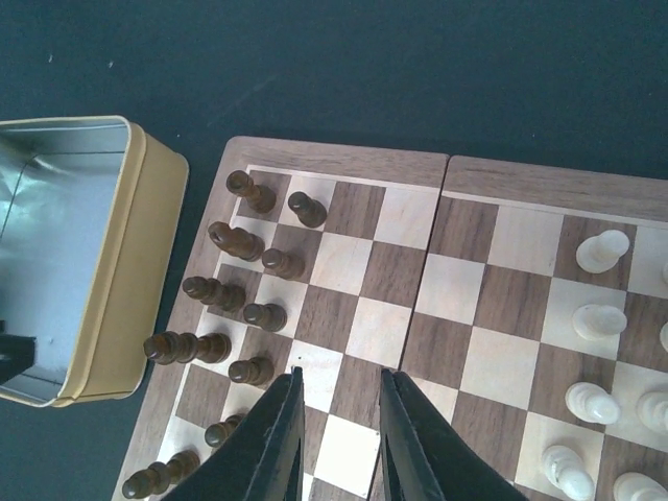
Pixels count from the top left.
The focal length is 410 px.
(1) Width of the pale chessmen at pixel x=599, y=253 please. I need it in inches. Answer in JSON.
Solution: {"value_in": 0.6}
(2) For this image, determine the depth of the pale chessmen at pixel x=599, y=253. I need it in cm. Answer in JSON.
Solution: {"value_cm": 17.1}
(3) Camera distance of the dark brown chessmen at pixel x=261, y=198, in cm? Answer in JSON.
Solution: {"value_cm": 23.6}
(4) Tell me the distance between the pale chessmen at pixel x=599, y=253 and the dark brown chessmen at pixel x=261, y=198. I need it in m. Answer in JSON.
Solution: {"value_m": 0.169}
